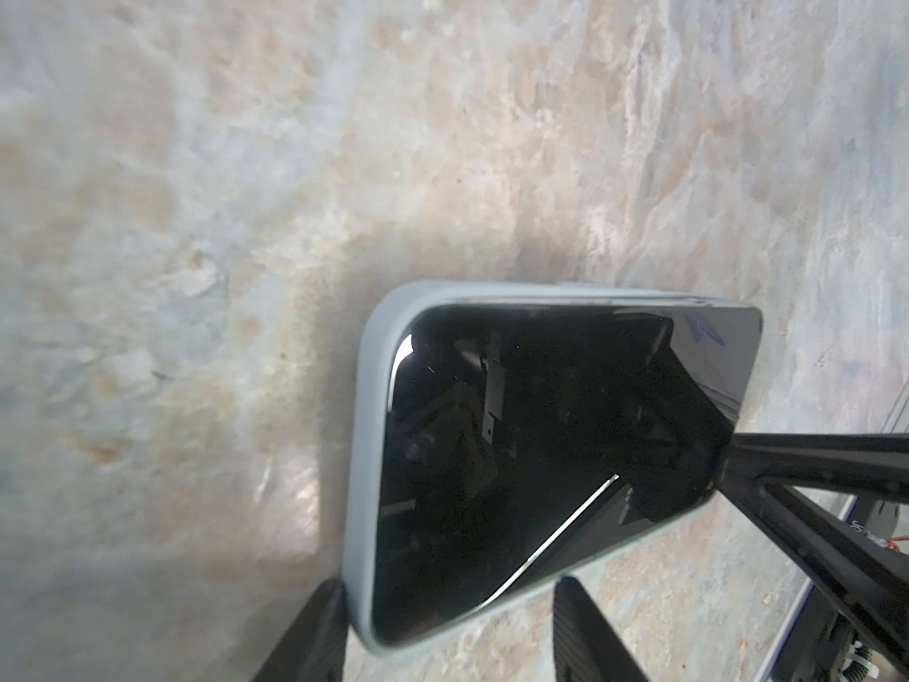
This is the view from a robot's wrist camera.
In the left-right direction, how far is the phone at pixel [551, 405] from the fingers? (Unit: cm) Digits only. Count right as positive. 2.6
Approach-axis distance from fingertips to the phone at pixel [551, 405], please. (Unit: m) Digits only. 0.030
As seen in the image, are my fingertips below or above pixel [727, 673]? above
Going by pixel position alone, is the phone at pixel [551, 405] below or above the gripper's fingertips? above
